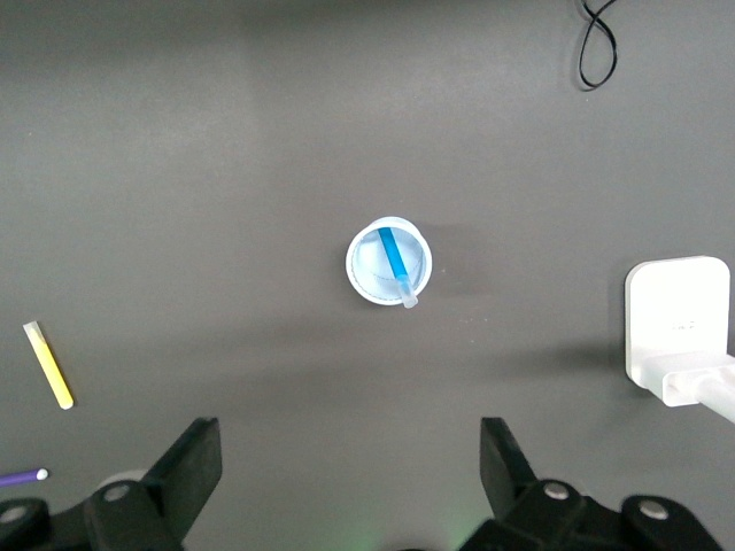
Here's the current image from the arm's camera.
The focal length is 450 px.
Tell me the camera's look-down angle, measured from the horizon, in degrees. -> 76°
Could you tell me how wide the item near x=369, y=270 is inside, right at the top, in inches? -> 3.3 in
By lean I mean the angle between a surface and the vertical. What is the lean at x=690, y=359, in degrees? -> 1°
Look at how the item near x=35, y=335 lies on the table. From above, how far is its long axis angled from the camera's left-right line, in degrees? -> 72°
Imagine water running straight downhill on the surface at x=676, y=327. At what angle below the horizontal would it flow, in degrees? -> 2°
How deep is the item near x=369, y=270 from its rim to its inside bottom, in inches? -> 3.5 in
